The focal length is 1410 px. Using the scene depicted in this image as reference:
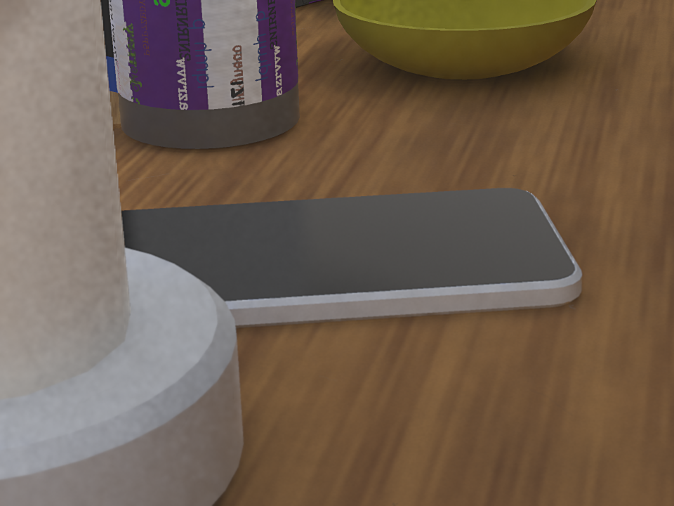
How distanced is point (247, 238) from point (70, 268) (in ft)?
0.472

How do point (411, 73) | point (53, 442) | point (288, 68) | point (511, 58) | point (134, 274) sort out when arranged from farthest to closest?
1. point (411, 73)
2. point (511, 58)
3. point (288, 68)
4. point (134, 274)
5. point (53, 442)

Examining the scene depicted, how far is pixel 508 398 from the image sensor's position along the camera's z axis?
34.6 cm

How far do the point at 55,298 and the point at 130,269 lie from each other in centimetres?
5.8

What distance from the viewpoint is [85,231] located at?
0.283 metres

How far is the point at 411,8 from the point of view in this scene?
0.649 m

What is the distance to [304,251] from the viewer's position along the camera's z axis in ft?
1.353

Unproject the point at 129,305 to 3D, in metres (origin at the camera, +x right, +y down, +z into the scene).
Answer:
(-0.047, 0.012, 0.315)

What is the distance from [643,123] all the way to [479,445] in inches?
9.59

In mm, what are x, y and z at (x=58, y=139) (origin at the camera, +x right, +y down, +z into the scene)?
(-54, -22, 271)

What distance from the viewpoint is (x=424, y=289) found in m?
0.387

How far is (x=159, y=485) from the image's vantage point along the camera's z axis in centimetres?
28.2

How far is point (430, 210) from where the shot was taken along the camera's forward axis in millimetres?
439

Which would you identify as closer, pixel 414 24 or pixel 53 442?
pixel 53 442

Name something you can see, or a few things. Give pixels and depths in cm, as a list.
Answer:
- bowl [463, 44]: 55.7 cm

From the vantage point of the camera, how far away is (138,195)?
0.481 metres

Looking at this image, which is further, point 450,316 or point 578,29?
point 578,29

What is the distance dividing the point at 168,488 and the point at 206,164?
0.237 meters
